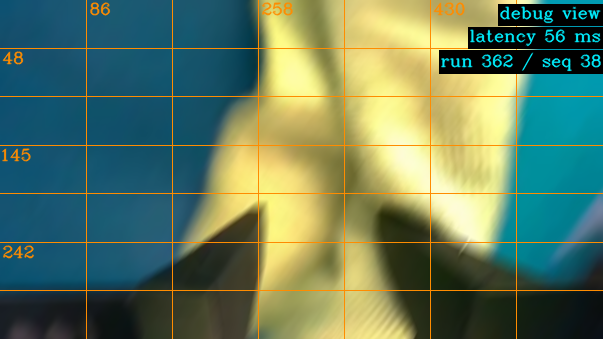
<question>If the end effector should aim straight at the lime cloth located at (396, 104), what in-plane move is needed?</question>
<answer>right 2 cm / up 4 cm</answer>
